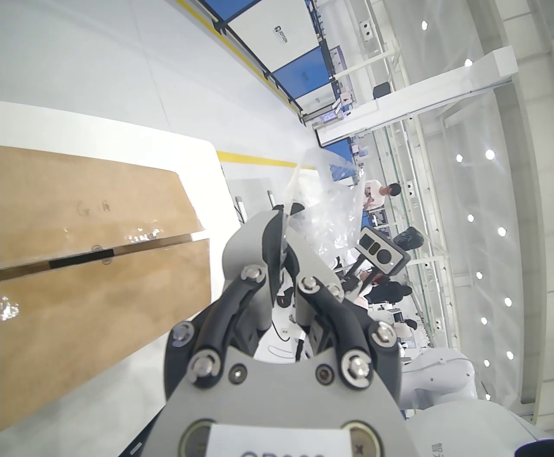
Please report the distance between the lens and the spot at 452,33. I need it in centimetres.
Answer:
399.2 centimetres
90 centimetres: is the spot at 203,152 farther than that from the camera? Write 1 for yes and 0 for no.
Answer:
0
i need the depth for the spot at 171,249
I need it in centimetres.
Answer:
27.9 centimetres
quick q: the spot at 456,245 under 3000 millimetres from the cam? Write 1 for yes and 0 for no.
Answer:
0
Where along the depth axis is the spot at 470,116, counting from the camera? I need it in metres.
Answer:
4.710 metres
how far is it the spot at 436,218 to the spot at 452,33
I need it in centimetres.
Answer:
458.4 centimetres
